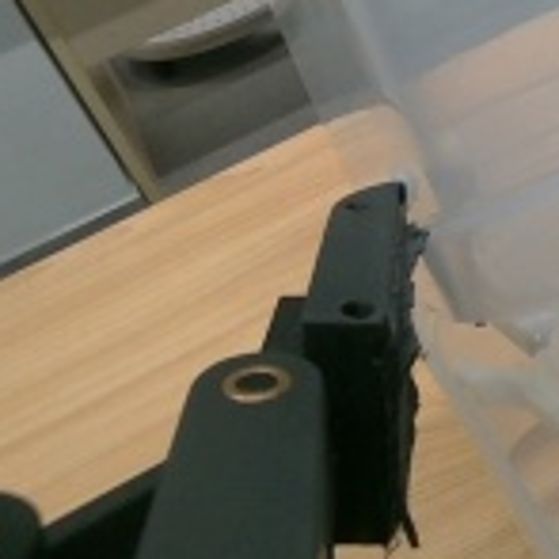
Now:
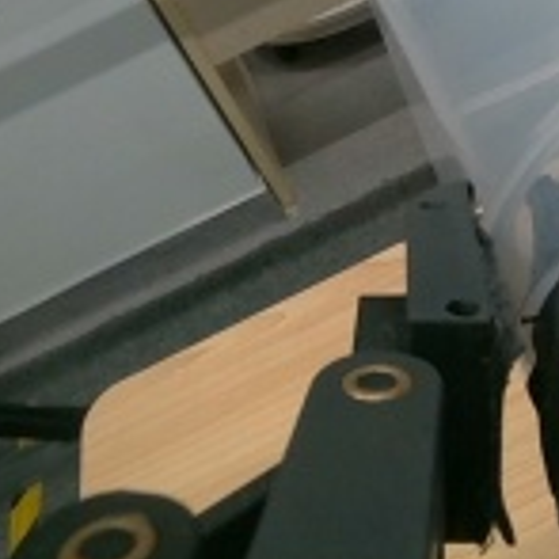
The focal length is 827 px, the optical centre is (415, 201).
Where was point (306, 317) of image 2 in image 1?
[152, 229]
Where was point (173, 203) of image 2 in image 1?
[39, 210]
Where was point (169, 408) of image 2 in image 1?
[9, 318]
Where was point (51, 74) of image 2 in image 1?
out of view
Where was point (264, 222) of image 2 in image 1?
hidden
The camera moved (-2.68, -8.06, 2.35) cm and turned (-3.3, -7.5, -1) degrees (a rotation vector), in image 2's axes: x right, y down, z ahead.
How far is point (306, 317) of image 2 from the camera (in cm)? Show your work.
Match in image 1: (152, 229)
Lens distortion: small
Without the rotation = (152, 229) rotated by (3.3, 7.5, 1) degrees = (267, 178)
Shift in y = 178 - 317 = -139 px
Pixels from centre = 178 - 201 = -23 px
Depth = (focal length · move down - pixels from centre · move ahead) / shift = (827 · (-8.06) - (-23) · 2.35) / (-139) = (-6665.62 - (-54.05)) / (-139) = -6611.57 / (-139) = 47.6 cm
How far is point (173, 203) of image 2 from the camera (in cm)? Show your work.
Match in image 1: (39, 210)
Lens distortion: small
Without the rotation = (39, 210) rotated by (3.3, 7.5, 1) degrees = (163, 158)
Shift in y = 158 - 203 = -45 px
Pixels from centre = 158 - 201 = -43 px
Depth = (focal length · move down - pixels from centre · move ahead) / shift = (827 · (-8.06) - (-43) · 2.35) / (-45) = (-6665.62 - (-101.05)) / (-45) = -6564.57 / (-45) = 145.9 cm
